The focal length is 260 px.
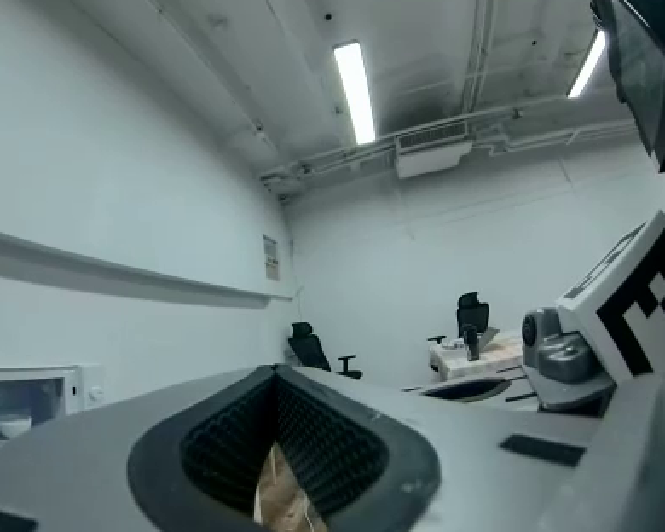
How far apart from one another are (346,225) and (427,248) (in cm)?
107.2

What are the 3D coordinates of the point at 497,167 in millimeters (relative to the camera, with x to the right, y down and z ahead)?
(2293, -1271, 3246)

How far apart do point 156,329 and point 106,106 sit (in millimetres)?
1382

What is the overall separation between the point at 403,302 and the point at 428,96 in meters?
2.438

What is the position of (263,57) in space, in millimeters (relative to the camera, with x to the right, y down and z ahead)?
(-478, -1709, 1667)

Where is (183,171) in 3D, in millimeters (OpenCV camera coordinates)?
(-1065, -697, 1582)

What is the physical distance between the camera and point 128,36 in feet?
3.193

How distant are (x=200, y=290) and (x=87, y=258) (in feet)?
3.117

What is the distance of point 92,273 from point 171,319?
600mm

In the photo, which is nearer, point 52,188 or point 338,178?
point 52,188

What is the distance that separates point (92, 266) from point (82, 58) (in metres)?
1.226

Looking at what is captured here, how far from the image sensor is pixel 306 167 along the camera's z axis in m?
2.808

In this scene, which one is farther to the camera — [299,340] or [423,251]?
[423,251]

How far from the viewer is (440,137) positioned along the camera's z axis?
272.0 centimetres

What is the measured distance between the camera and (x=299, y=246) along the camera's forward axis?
11.748 ft

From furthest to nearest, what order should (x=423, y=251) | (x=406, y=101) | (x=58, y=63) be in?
(x=423, y=251) > (x=406, y=101) > (x=58, y=63)

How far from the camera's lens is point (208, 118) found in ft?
6.358

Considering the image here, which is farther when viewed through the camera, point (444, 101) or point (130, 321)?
point (444, 101)

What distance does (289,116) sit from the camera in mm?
2372

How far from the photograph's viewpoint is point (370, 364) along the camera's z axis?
3.241 metres

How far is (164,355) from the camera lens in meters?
1.302

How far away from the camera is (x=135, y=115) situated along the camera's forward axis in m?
1.149

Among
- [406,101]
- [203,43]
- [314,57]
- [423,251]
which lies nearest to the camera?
[203,43]
